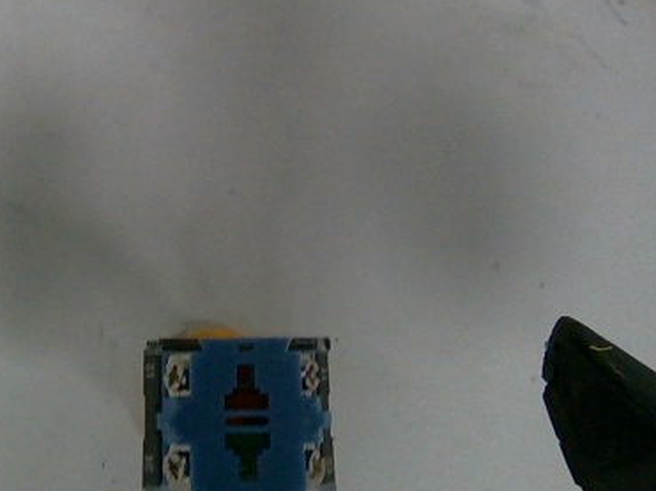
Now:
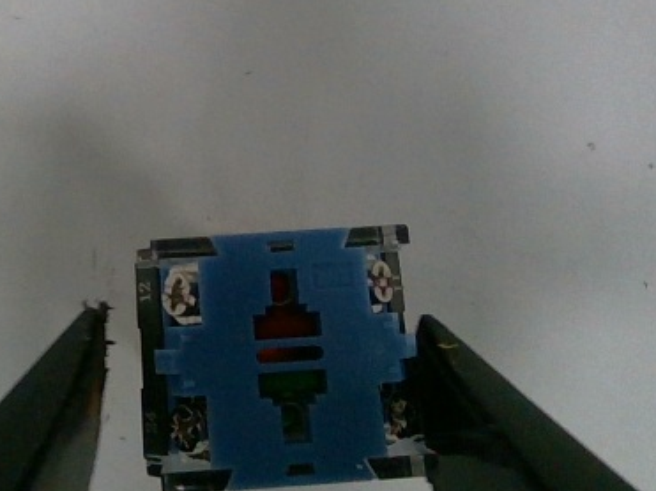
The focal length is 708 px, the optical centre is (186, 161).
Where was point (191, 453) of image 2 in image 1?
[177, 485]
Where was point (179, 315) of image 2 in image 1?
[174, 390]
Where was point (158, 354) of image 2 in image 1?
[158, 416]
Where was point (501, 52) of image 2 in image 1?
[430, 187]
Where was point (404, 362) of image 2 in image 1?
[323, 431]
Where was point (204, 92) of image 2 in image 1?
[196, 205]
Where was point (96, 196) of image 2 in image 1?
[105, 284]
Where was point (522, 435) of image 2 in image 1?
on the gripper
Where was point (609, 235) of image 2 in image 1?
[507, 338]
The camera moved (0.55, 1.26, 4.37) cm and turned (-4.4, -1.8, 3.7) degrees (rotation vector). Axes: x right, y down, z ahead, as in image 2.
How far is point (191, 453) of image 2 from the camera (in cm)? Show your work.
Same point in image 1: (177, 485)
Lens distortion: small
Without the rotation = (177, 485) rotated by (4.4, 1.8, -3.7) degrees = (218, 421)
Shift in y = 421 - 453 = -32 px
Pixels from centre = 421 - 161 = 260 px
Depth = (focal length * move down - pixels from centre * move ahead) / shift = (708 * 1.26 - 260 * 4.37) / (-32) = (892.08 - 1136.2) / (-32) = -244.12 / (-32) = 7.6 cm
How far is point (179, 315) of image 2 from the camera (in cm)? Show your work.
Same point in image 1: (174, 390)
Lens distortion: small
Without the rotation = (174, 390) rotated by (4.4, 1.8, -3.7) degrees = (209, 331)
Shift in x = 209 - 179 = 30 px
Pixels from centre = 209 - 186 = 23 px
Depth = (focal length * move right - pixels from centre * move ahead) / shift = (708 * 0.55 - 23 * 4.37) / 30 = (389.4 - 100.51) / 30 = 288.89 / 30 = 9.6 cm
